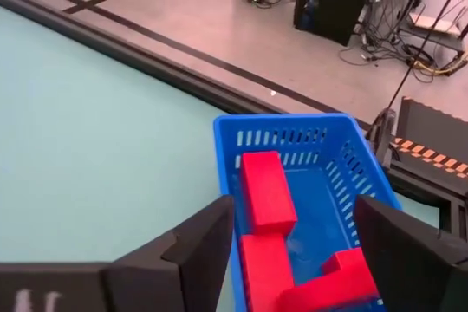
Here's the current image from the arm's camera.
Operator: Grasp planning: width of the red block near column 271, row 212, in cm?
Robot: 3.0
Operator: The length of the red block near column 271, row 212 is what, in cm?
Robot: 6.0
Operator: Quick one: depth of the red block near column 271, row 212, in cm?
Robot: 18.5
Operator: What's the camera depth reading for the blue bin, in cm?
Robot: 24.3
